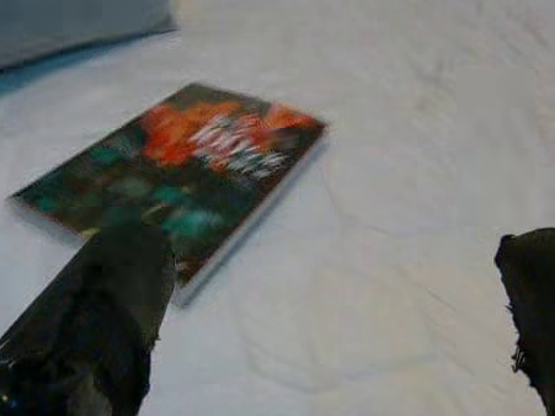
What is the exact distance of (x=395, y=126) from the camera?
0.464 m

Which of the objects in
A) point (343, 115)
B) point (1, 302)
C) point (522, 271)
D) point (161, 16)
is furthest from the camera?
point (161, 16)

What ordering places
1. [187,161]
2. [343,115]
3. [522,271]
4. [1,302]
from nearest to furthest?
[522,271] < [1,302] < [187,161] < [343,115]

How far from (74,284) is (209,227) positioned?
0.802ft

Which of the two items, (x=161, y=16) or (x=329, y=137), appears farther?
(x=161, y=16)

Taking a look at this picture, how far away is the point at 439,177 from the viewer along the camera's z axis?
0.407 m

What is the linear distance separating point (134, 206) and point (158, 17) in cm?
32.7

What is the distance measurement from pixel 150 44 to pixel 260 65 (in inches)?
4.92

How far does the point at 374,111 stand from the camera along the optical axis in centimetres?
48.4

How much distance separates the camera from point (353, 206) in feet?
1.222

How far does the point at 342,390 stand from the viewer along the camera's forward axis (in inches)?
10.34

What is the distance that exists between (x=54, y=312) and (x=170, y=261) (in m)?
0.035

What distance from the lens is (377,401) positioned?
259 millimetres

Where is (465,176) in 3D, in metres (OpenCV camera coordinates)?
(0.158, -0.026, 0.411)

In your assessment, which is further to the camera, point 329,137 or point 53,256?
point 329,137

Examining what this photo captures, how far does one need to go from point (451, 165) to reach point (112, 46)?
1.233ft

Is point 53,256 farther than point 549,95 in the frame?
No

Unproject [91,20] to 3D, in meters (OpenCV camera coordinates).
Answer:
(-0.184, -0.186, 0.501)

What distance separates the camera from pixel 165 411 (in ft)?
0.835

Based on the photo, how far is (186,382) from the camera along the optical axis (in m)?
0.264

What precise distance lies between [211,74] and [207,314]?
300 millimetres

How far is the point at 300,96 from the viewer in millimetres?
494

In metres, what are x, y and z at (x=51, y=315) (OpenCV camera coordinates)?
(-0.030, 0.014, 0.068)
